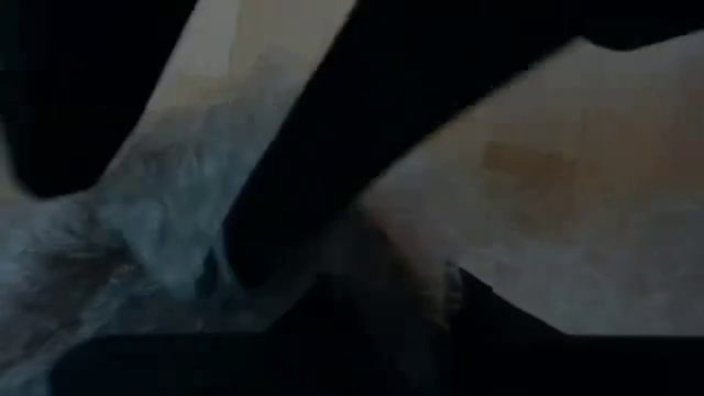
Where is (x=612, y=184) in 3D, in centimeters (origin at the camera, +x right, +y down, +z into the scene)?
(11.8, -0.7, 16.1)

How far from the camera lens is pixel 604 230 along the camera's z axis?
0.159 meters

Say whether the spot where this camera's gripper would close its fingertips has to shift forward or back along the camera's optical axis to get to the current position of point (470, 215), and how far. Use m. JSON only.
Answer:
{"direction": "forward", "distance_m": 0.047}

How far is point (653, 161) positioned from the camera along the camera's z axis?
16.2 cm

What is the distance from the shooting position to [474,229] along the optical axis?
15.6 cm

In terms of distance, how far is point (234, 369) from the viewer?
35 millimetres

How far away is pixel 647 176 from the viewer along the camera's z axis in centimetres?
16.1

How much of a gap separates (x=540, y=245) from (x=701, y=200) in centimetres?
7.7

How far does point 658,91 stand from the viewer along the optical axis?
0.538 feet

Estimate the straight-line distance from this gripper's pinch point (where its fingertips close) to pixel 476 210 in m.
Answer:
0.067

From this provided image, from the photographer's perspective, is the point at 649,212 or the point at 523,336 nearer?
the point at 523,336

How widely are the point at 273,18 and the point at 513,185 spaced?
0.134m

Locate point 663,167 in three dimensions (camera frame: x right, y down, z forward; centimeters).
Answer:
(14.3, -1.5, 16.1)

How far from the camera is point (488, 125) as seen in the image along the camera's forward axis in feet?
0.532

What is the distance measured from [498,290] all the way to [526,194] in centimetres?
4.5

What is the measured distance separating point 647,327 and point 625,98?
0.340 ft

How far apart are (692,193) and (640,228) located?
29 millimetres

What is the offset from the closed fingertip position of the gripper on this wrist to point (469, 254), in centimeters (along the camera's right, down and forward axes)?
(4.0, 0.6, 4.6)

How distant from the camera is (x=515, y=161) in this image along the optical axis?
16.1 cm

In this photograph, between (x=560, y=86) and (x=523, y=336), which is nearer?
(x=523, y=336)

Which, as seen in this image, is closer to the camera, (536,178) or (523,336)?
(523,336)

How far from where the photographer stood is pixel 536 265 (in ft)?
0.515

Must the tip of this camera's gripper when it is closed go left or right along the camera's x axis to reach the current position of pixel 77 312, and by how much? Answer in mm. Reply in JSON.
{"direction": "left", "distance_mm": 88}

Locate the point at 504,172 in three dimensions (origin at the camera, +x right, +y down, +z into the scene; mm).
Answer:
(69, -12, 160)

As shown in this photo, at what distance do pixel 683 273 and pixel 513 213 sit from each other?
0.081 m
